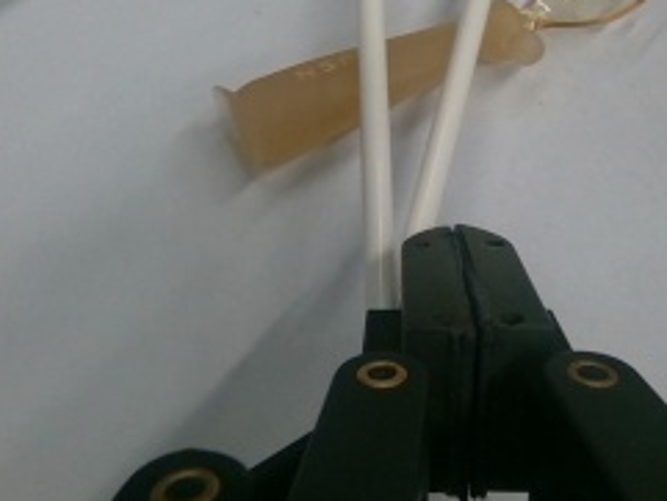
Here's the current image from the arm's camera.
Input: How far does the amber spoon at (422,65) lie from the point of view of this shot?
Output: The amber spoon at (422,65) has a depth from the camera of 0.146 m.
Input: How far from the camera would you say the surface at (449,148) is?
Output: The surface at (449,148) sits 0.146 m from the camera.
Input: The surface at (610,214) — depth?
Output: The image puts the surface at (610,214) at a depth of 0.144 m.
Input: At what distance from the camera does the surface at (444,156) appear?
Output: Along the camera's viewing axis, the surface at (444,156) is 0.145 m out.
